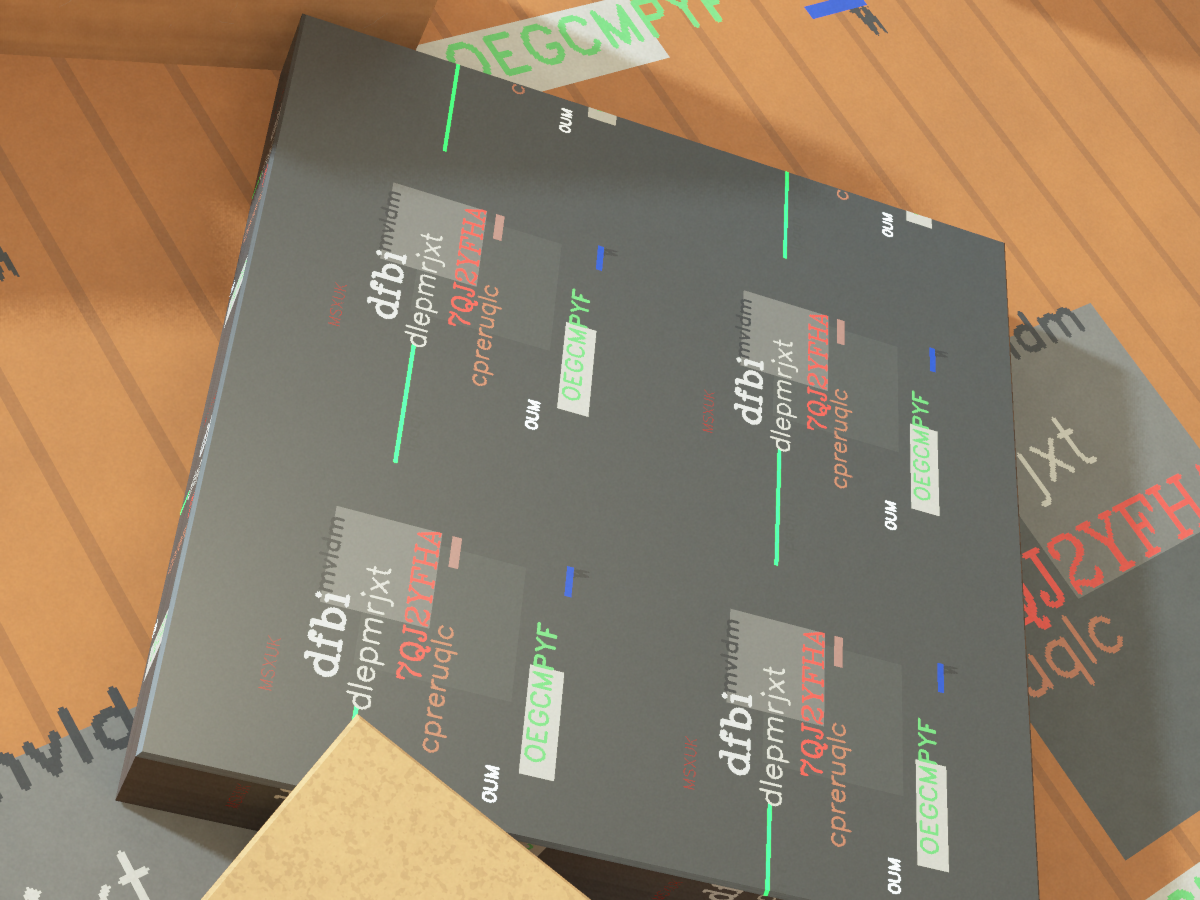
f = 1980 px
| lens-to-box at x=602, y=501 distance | 15.3 in |
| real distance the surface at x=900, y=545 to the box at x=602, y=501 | 2.6 in |
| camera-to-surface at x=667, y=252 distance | 16.8 in |
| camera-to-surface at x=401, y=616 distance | 14.1 in |
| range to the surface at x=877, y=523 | 16.2 in |
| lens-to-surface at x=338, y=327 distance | 15.2 in |
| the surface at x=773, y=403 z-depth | 16.4 in |
